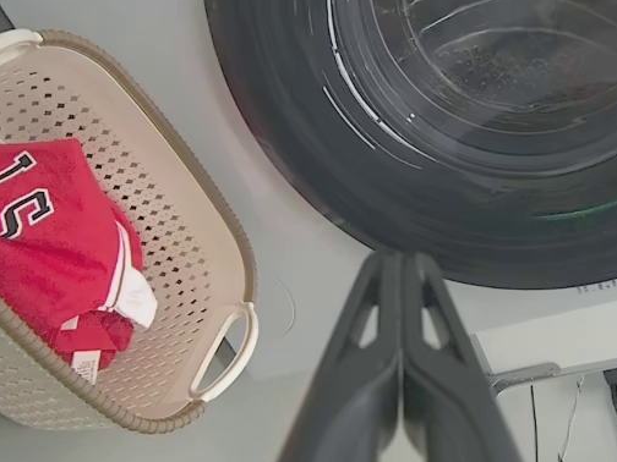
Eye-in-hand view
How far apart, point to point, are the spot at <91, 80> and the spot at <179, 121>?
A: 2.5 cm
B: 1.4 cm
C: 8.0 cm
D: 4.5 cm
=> C
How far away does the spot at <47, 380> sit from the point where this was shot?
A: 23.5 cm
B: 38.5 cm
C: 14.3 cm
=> B
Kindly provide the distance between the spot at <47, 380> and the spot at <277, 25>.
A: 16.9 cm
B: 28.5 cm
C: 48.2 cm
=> B
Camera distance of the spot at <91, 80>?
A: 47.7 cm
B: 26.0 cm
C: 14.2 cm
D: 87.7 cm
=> A
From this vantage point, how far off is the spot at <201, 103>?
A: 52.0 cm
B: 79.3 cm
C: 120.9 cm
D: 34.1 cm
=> A
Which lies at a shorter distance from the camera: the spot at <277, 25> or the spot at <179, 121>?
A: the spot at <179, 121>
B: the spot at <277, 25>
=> B
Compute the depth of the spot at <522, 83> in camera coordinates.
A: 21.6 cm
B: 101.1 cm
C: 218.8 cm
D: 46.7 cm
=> D
